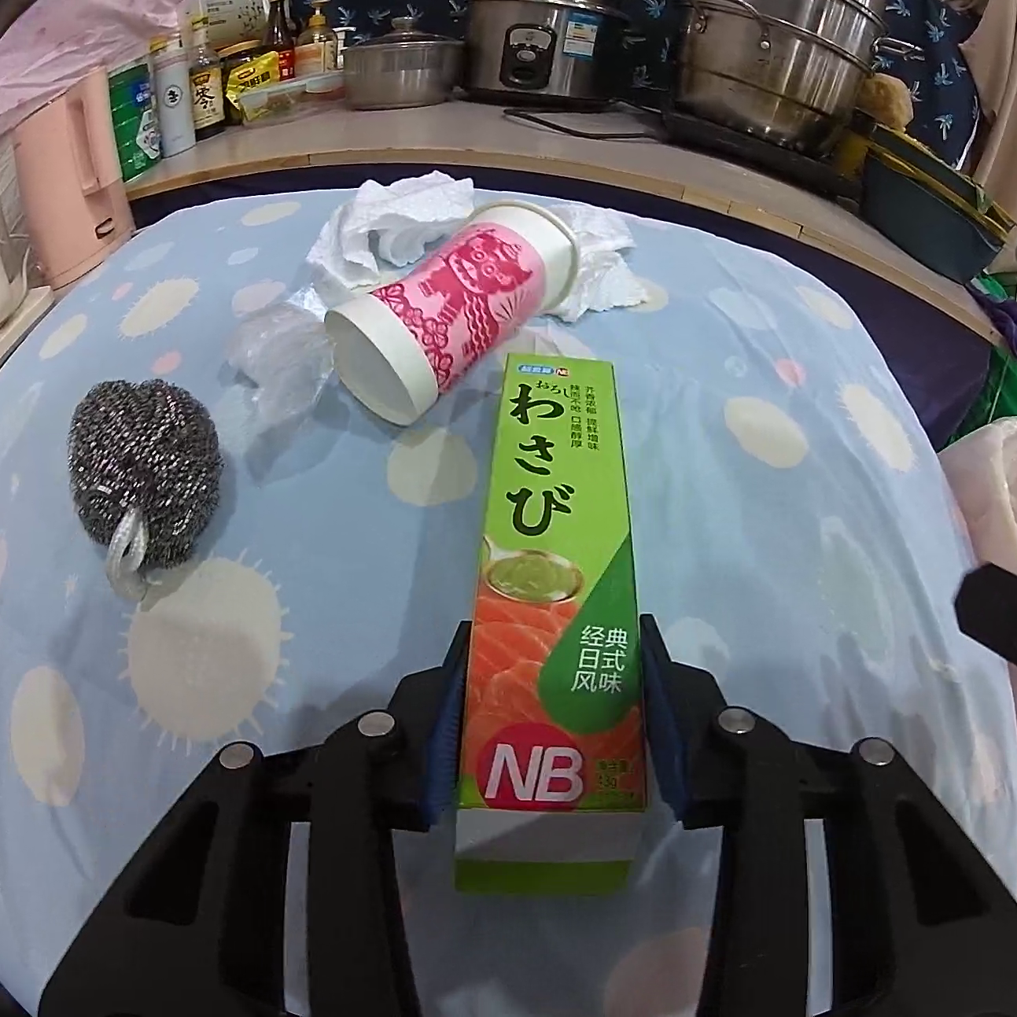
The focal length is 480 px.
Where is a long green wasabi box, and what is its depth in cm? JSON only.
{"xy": [554, 784], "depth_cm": 8.5}
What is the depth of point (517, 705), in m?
0.09
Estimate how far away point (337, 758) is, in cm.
6.6
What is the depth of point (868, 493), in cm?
19.6
